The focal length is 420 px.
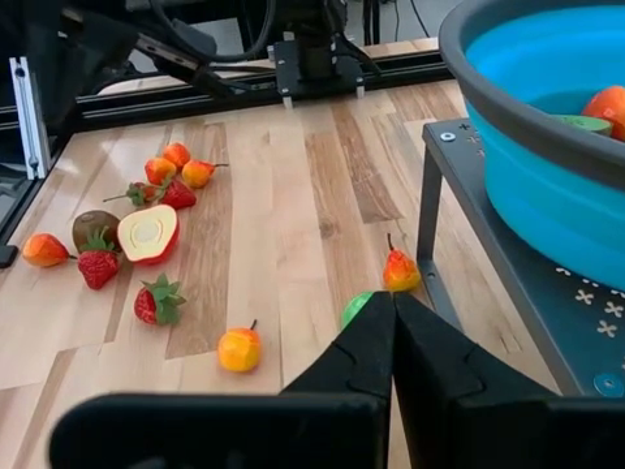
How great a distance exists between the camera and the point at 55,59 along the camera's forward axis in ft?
0.954

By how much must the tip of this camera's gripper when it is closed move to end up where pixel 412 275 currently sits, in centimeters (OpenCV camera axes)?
(6.0, 1.4, 23.0)

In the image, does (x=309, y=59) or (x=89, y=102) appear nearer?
(x=309, y=59)

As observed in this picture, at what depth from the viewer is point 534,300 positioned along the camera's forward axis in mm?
164

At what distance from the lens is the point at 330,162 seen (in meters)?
0.506

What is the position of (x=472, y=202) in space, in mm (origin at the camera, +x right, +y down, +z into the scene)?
(84, -17, 216)

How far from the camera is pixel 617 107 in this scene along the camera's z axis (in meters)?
0.213

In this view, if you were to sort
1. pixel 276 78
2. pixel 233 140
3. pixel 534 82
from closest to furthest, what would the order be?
pixel 534 82, pixel 233 140, pixel 276 78

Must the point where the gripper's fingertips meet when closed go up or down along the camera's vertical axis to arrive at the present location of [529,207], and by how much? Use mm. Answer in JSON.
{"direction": "up", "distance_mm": 30}

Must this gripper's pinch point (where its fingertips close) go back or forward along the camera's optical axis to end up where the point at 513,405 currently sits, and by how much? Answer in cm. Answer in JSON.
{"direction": "back", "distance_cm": 6.7}

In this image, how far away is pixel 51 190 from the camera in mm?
534

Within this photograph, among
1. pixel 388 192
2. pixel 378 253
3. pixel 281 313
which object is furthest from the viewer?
pixel 388 192

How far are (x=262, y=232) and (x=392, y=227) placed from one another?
0.129m

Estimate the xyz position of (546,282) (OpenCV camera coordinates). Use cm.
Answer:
(9.9, 2.0, 16.9)

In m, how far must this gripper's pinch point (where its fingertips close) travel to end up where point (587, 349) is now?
0.091

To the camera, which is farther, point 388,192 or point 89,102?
point 89,102

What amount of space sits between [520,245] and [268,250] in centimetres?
26.2

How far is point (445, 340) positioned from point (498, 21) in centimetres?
20.0

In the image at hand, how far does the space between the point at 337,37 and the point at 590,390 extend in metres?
0.612

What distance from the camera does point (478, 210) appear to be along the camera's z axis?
21.1 cm

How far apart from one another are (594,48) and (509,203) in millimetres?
129

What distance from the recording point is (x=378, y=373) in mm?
64

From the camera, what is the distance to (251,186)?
1.605 feet

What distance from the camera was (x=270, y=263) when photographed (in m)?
0.396

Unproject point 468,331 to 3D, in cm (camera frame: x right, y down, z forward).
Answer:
(12.0, 7.5, 31.5)

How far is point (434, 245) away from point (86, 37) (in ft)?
1.021

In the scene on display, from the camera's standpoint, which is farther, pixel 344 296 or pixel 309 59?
pixel 309 59
